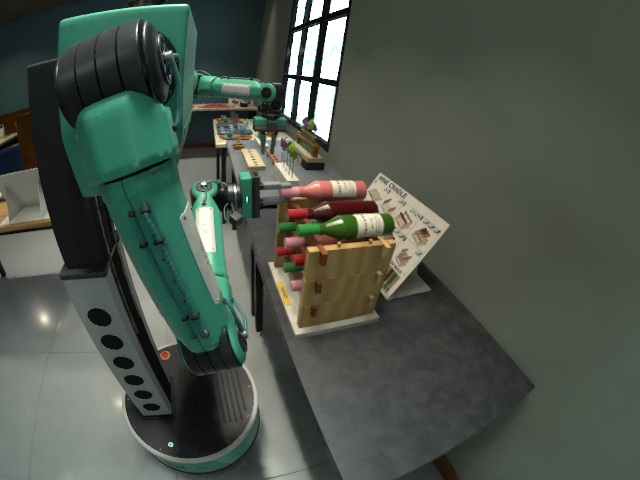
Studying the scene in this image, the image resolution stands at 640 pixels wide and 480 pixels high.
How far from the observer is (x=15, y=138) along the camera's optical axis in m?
2.661

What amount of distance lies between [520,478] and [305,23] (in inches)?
128.93

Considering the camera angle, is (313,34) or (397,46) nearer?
(397,46)

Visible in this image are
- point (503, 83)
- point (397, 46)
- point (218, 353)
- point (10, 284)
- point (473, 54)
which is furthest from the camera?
point (10, 284)

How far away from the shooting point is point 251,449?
103.5 cm

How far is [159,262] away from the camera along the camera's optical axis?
29.4 centimetres

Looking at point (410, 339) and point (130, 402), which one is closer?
point (410, 339)

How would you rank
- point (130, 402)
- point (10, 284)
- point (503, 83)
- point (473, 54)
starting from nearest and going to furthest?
point (503, 83)
point (473, 54)
point (130, 402)
point (10, 284)

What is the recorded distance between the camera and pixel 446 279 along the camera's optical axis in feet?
3.376

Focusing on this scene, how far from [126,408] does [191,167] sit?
354.7 centimetres

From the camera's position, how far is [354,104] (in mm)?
1540

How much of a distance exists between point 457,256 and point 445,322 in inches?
10.35

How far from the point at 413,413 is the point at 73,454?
147.2cm

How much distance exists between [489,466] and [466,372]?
1.887 feet

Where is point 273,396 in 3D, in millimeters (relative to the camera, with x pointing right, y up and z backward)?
(-230, -774, -1293)

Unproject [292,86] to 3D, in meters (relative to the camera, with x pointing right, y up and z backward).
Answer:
(-0.282, 1.576, -2.714)

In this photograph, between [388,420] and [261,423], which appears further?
[261,423]

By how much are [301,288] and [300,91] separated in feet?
7.787

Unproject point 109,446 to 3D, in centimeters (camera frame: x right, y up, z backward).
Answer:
(-95.5, -93.7, -84.4)

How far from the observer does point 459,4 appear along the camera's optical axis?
735 mm

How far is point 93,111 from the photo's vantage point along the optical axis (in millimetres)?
197

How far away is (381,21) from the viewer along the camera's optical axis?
117.5 cm

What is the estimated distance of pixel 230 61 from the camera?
13.231ft
